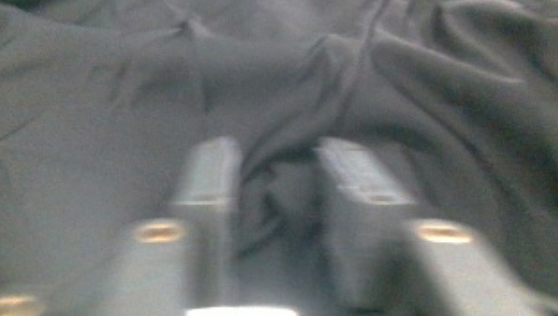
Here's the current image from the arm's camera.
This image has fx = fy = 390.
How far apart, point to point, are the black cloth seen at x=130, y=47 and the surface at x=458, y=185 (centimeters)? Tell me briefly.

14.0 cm

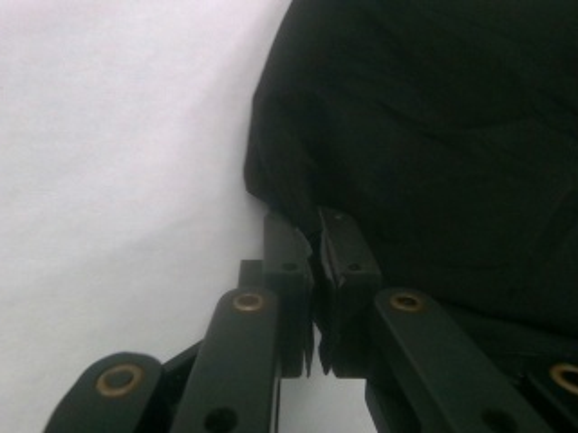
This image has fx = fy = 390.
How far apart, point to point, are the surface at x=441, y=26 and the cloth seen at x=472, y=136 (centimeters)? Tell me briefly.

5.2 cm

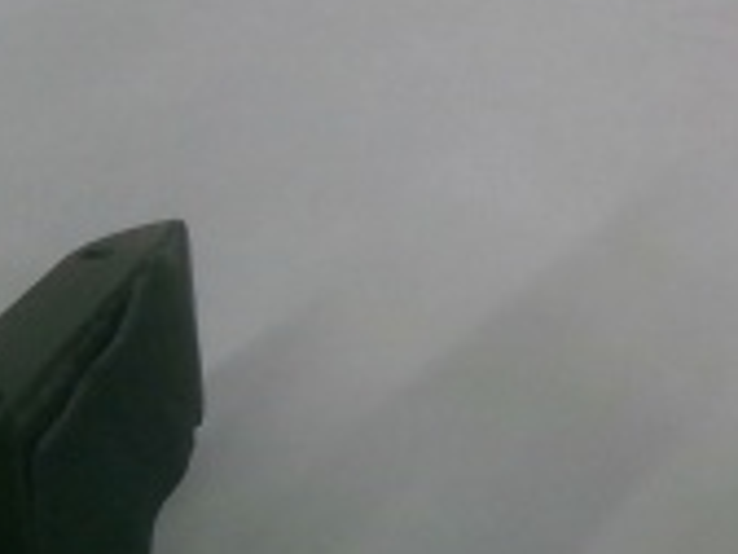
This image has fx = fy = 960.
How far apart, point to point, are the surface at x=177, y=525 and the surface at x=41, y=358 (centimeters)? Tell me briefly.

4.7 cm

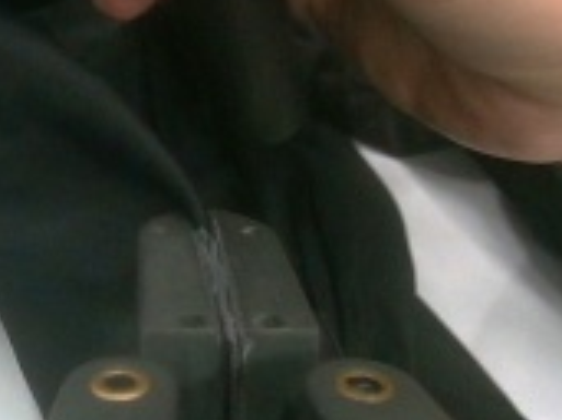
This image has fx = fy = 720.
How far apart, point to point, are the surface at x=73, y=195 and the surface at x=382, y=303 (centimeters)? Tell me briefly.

8.8 cm

